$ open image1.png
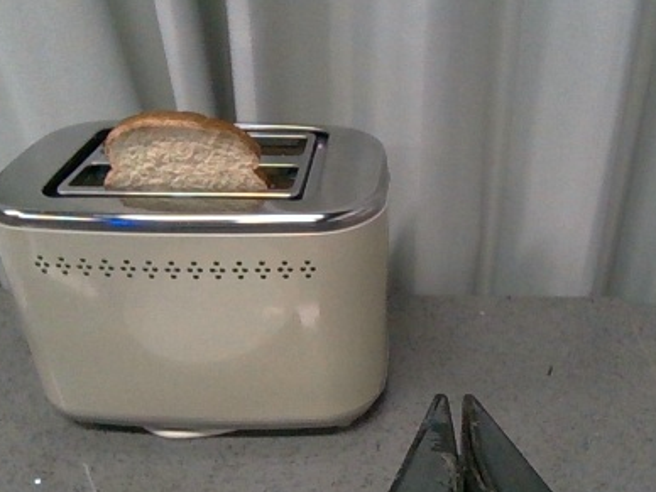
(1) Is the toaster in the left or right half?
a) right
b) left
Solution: b)
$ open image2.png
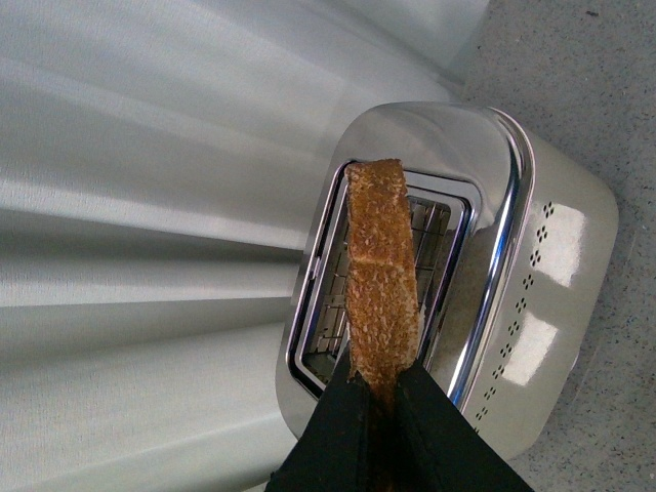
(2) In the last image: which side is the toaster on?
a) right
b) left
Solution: a)
